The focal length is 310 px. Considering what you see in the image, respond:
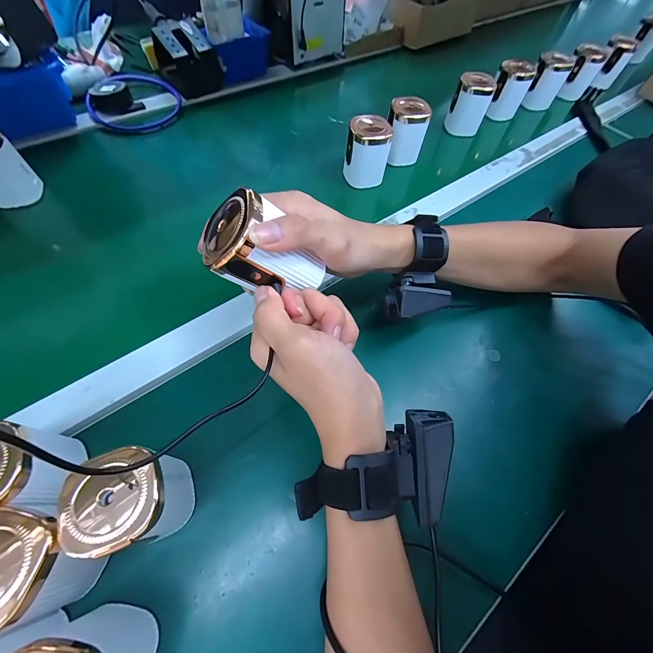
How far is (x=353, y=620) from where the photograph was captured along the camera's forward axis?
164 mm

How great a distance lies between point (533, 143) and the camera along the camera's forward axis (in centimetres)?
52.1

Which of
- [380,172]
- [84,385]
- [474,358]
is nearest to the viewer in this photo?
[84,385]

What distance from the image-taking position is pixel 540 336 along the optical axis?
344mm

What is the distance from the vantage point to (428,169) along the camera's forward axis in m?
0.60

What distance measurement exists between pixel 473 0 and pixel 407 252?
82.5cm

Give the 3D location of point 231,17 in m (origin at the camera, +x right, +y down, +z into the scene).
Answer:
(-0.153, -0.497, 0.494)

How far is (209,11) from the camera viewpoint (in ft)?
1.60

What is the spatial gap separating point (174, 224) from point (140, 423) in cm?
47.1

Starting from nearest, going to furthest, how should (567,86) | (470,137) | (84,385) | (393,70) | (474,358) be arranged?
(84,385) < (474,358) < (470,137) < (567,86) < (393,70)

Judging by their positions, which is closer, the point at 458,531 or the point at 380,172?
the point at 458,531

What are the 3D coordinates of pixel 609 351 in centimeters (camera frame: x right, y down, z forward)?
(31.5, 2.8, 34.2)

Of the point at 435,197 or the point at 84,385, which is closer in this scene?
the point at 84,385

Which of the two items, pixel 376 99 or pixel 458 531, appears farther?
pixel 376 99

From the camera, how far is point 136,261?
61.6cm

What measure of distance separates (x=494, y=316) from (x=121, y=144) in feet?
2.10

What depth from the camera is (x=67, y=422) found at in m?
0.26

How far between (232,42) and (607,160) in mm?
592

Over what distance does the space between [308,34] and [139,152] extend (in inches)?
14.52

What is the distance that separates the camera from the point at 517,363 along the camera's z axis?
0.32 metres

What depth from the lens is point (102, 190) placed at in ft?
1.77

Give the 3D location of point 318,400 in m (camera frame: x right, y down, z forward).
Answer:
(-0.005, 0.043, 0.180)

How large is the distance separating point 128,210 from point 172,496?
0.55m
